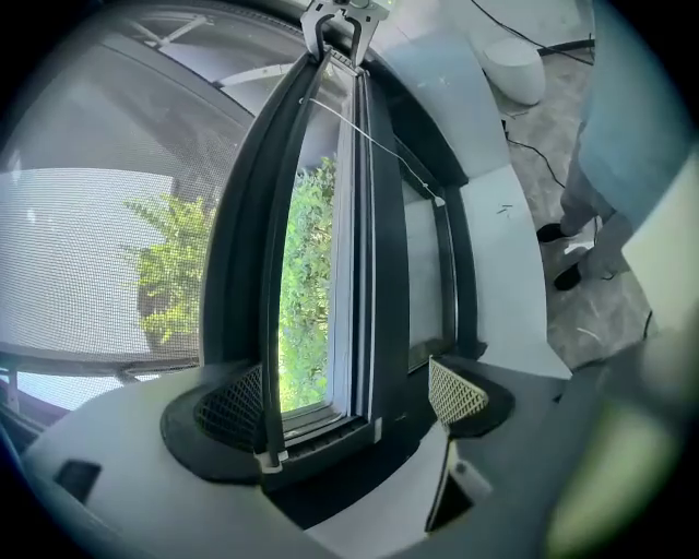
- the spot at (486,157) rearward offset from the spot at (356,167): 0.32 meters
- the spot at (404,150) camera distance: 0.51 meters
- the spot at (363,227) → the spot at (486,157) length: 0.84 meters
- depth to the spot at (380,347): 0.16 meters
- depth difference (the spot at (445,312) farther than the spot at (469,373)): 0.52 meters
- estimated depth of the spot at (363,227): 0.18 meters
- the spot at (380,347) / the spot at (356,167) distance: 0.22 meters
